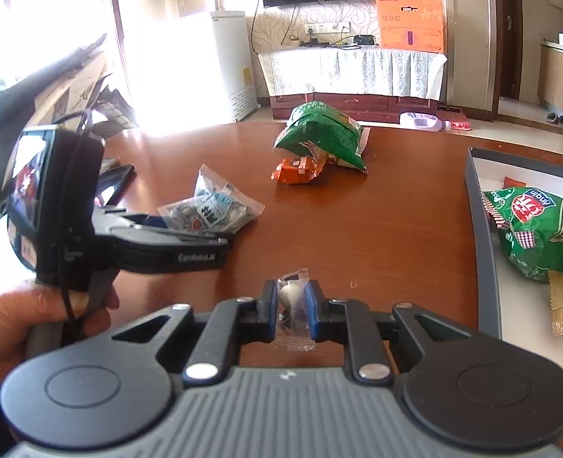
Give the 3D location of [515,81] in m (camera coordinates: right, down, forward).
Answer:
(2.828, -1.745, 2.358)

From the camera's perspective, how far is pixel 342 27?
1883mm

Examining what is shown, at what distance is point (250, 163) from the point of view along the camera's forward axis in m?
0.45

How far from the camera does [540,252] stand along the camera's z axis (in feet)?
0.49

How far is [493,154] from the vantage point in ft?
1.00

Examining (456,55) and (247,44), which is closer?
(456,55)

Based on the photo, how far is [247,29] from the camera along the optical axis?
212.0cm

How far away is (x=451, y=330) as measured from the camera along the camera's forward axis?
7.0cm

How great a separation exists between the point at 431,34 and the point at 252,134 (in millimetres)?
1595

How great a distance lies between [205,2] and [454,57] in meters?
2.21

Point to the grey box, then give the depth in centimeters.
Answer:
(482,256), 20.7 centimeters

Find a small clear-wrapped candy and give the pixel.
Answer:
(293, 299)

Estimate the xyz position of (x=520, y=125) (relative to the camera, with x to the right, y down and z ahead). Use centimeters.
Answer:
(201.3, -84.7, 174.5)

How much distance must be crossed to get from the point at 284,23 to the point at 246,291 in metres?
2.48

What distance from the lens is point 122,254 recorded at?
0.532 ft

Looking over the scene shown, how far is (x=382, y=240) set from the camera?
0.904 feet

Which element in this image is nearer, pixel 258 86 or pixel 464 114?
pixel 464 114

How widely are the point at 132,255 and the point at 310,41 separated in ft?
8.03

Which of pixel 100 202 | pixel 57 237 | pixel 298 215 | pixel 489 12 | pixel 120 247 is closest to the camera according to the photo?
pixel 57 237
